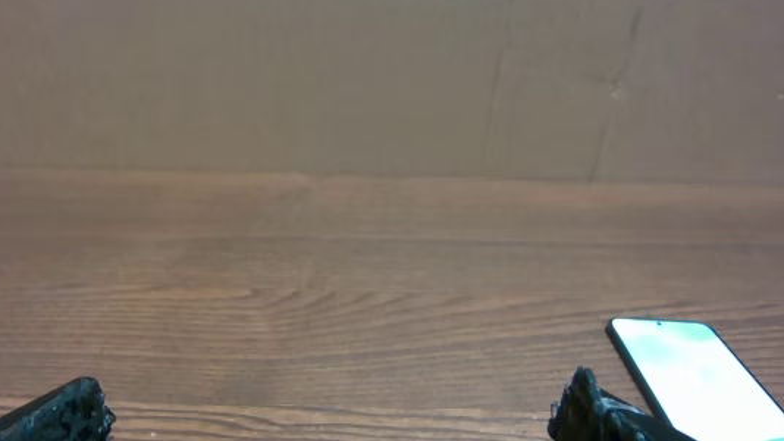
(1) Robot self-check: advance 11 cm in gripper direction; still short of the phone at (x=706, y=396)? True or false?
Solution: True
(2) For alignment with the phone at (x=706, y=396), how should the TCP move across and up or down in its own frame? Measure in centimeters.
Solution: Shift 23.4 cm right and 15.2 cm down.
